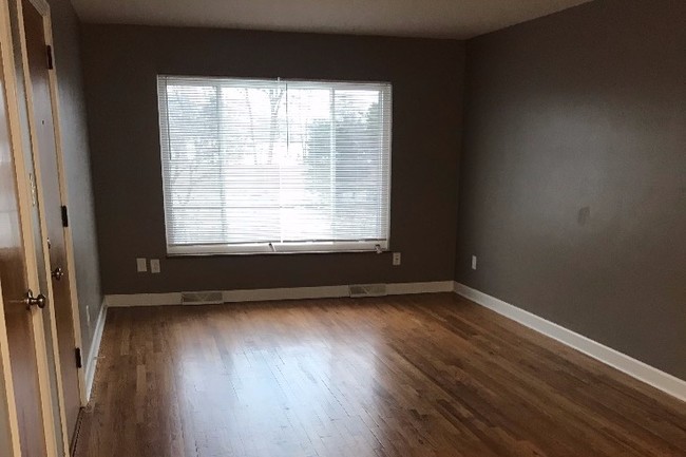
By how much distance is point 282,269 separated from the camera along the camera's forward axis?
516 centimetres

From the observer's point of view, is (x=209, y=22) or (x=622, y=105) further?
(x=209, y=22)

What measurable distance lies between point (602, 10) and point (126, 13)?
3.33 metres

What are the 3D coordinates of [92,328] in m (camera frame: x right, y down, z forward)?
(-1.67, 0.67, 3.70)

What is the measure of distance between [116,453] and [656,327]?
3009 mm

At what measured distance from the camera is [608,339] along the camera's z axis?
3.65 metres

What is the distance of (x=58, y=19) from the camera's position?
316 cm

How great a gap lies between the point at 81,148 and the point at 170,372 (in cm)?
174

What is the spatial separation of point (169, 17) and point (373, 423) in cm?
333

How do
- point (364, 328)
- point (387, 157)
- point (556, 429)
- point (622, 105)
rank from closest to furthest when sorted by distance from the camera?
1. point (556, 429)
2. point (622, 105)
3. point (364, 328)
4. point (387, 157)

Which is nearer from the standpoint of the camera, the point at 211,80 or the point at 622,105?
the point at 622,105

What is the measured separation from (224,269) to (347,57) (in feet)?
7.22

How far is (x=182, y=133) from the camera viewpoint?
187 inches

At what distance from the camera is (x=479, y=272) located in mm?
5105

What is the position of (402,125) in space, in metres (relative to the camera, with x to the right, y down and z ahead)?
(0.55, -0.96, 5.16)

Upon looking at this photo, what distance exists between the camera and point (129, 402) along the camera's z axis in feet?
9.96

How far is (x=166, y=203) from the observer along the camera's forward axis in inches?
190

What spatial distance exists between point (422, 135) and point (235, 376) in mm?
2906

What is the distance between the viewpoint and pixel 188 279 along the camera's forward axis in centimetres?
497

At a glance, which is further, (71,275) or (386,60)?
(386,60)

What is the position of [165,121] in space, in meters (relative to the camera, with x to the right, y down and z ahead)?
(-1.51, -0.90, 4.71)

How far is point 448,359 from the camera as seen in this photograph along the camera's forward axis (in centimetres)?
372

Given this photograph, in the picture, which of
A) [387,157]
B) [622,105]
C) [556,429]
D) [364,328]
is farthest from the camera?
[387,157]
